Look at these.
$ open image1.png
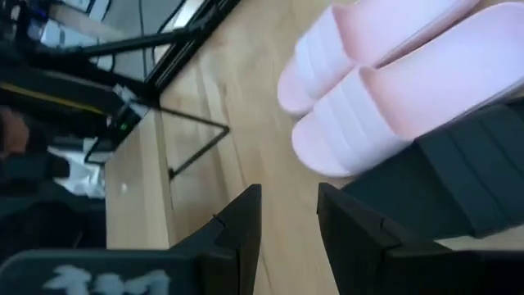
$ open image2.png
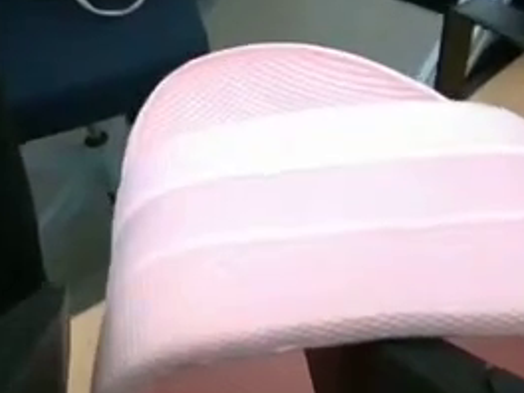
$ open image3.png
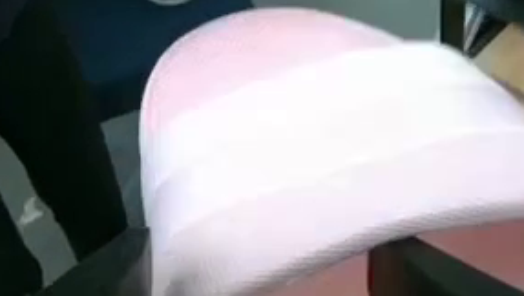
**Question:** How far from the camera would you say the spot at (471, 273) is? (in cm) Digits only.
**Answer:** 8.6

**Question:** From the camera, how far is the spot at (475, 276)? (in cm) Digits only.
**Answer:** 8.5

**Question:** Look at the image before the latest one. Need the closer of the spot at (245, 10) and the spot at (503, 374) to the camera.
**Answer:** spot at (503, 374)

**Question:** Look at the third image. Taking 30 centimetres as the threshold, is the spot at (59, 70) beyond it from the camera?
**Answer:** yes

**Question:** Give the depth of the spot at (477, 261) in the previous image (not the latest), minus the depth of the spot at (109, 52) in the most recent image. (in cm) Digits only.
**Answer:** -100.8

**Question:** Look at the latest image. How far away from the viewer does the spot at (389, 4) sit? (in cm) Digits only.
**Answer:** 176.0

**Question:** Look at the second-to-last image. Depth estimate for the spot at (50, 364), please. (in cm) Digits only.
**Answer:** 8.3

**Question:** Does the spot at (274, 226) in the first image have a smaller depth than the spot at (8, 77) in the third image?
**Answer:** yes

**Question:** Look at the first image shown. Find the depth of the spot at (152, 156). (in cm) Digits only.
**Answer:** 36.9

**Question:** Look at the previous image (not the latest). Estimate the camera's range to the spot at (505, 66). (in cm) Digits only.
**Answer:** 44.8

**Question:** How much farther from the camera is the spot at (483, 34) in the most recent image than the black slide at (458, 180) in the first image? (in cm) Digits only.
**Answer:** 25.3

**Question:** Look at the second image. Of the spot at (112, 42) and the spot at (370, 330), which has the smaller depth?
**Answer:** spot at (370, 330)

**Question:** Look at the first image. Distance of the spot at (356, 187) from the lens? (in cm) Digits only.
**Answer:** 29.1

